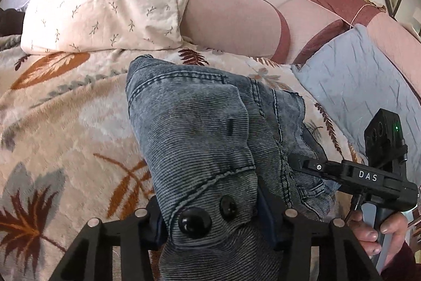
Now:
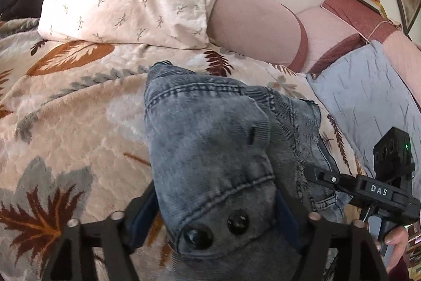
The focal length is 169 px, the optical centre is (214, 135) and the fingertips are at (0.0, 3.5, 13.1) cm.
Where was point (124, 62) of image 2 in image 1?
[98, 68]
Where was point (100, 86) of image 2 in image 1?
[73, 93]
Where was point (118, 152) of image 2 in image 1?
[88, 153]
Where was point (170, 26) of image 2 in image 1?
[141, 29]
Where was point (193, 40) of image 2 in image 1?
[165, 40]
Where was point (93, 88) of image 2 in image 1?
[67, 95]
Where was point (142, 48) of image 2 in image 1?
[116, 53]
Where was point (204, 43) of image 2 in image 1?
[176, 42]
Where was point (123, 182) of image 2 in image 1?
[92, 181]
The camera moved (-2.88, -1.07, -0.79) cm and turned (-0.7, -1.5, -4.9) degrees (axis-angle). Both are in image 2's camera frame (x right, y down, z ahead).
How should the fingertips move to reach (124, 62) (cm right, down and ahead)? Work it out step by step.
Same point in image 1: (98, 68)
Lens distortion: too large to triangulate
Depth by eye ≈ 21.2 cm
Right of the camera ≈ -13.6 cm
Down from the camera ≈ -11.0 cm
From the fingertips = (right, down, depth) - fingertips = (-13.6, -11.0, 21.2) - (0.0, 3.5, 13.1) = (-13.6, -14.5, 8.1) cm
Between the fingers? no
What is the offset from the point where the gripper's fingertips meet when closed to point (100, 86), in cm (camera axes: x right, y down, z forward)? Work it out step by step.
Same point in image 1: (73, 93)
Lens distortion: too large to triangulate
Depth by eye ≈ 15.4 cm
Right of the camera ≈ -12.9 cm
Down from the camera ≈ -5.5 cm
From the fingertips = (right, down, depth) - fingertips = (-12.9, -5.5, 15.4) - (0.0, 3.5, 13.1) = (-12.9, -9.0, 2.3) cm
Between the fingers? no
